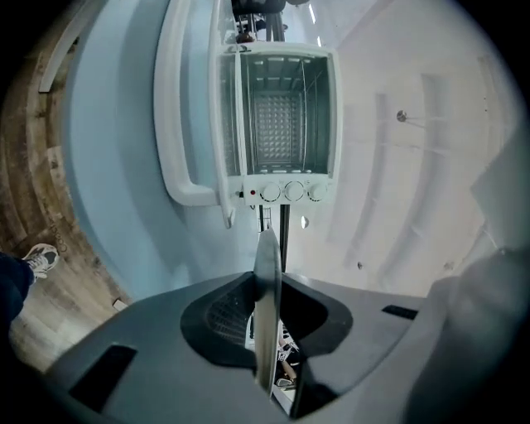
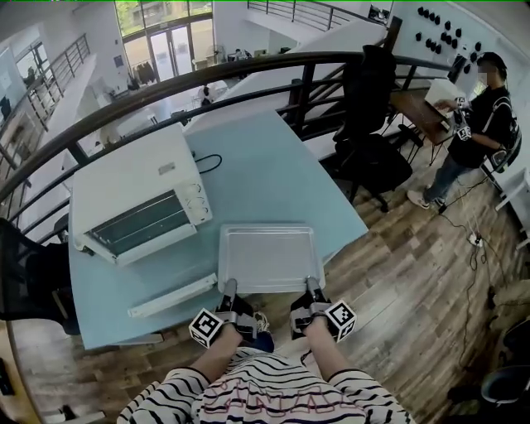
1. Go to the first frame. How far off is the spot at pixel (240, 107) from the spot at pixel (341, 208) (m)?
4.76 metres
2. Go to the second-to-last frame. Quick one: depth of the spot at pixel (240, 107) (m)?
0.23 metres
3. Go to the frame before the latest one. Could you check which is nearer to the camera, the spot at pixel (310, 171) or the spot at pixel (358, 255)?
The spot at pixel (310, 171)
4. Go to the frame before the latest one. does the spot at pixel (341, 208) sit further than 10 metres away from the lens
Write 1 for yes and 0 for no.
0
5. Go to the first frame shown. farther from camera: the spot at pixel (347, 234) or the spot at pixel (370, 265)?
The spot at pixel (347, 234)
